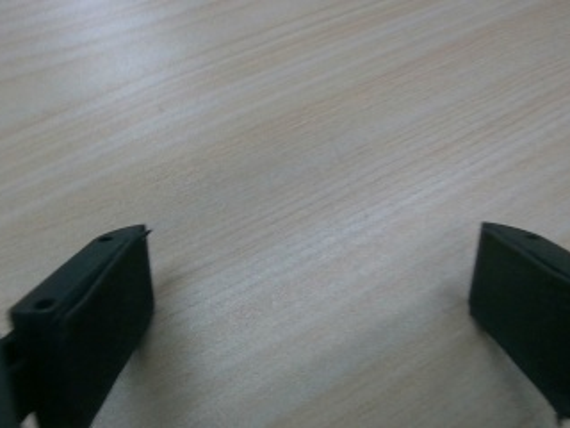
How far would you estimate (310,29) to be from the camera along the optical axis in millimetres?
162

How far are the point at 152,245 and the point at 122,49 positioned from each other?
3.56 inches

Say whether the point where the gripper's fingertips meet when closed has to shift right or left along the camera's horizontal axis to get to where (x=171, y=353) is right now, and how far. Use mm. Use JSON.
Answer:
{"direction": "left", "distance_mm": 37}

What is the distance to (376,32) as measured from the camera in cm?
16.1

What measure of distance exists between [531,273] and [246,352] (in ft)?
0.219

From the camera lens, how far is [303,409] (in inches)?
3.66

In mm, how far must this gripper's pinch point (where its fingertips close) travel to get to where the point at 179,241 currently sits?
39

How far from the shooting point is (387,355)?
99 millimetres

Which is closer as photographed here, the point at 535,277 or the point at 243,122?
the point at 535,277

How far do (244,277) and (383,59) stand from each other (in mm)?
104

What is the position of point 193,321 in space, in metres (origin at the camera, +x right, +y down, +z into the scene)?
(-0.024, 0.029, 0.103)

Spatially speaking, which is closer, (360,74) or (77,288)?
(77,288)

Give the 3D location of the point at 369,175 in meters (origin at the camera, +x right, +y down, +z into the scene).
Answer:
(0.028, -0.012, 0.126)

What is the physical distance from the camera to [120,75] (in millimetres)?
147

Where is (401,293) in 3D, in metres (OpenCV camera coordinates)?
(0.032, 0.022, 0.107)

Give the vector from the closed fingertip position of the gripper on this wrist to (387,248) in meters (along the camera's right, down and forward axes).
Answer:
(0.022, 0.003, 0.000)

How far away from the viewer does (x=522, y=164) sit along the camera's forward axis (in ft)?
0.422

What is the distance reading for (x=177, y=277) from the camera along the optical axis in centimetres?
10.9

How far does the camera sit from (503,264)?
80 mm

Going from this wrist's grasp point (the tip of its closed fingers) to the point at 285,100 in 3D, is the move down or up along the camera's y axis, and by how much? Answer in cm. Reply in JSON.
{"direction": "up", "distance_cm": 4.9}

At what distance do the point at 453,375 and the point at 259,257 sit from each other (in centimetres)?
5.9

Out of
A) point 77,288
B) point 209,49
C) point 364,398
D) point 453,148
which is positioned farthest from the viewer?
point 209,49

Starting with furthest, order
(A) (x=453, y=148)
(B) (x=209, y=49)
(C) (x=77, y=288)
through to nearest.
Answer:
1. (B) (x=209, y=49)
2. (A) (x=453, y=148)
3. (C) (x=77, y=288)

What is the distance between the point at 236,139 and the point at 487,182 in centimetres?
8.4

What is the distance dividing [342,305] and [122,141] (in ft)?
0.298

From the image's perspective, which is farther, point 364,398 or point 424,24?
point 424,24

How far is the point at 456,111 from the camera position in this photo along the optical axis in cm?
14.0
